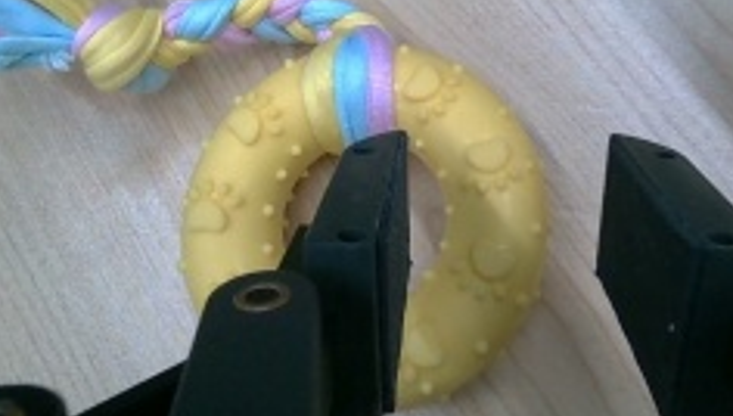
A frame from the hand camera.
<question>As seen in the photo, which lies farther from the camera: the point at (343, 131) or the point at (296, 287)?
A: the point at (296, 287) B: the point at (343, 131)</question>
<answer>B</answer>
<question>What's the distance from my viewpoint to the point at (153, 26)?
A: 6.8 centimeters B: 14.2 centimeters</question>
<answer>B</answer>
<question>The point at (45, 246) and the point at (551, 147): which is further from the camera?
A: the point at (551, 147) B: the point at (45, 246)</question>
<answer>B</answer>
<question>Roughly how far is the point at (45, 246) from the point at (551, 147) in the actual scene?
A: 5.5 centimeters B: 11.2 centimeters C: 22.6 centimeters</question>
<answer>B</answer>
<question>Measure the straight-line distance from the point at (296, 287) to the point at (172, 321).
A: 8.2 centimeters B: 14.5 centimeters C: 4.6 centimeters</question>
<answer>A</answer>
